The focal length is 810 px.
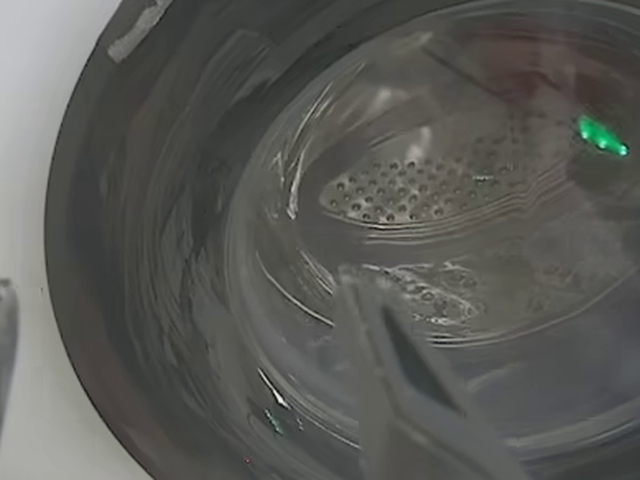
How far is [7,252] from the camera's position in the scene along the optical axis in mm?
481

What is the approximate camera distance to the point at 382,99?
460 millimetres

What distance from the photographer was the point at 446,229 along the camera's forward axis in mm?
523

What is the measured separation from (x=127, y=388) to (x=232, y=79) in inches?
8.27

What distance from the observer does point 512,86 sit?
45.9cm

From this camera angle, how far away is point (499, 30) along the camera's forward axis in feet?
1.404

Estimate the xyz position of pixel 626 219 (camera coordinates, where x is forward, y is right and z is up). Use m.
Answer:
(0.506, 0.178, 0.012)

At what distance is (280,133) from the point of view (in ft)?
1.488

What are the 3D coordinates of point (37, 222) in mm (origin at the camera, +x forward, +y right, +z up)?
(469, -170, 11)

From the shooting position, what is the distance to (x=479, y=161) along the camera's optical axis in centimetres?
49.3

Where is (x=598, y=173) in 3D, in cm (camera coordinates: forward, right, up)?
(49.2, 15.7, 3.9)

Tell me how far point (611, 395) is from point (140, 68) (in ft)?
1.179

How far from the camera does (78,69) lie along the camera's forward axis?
41.5 cm

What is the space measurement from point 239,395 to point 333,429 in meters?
0.067

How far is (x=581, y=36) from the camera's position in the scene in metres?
0.427

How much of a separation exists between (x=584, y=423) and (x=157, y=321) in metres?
0.282

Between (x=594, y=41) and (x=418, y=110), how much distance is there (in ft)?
0.312

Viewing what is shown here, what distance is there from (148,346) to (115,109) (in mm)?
157
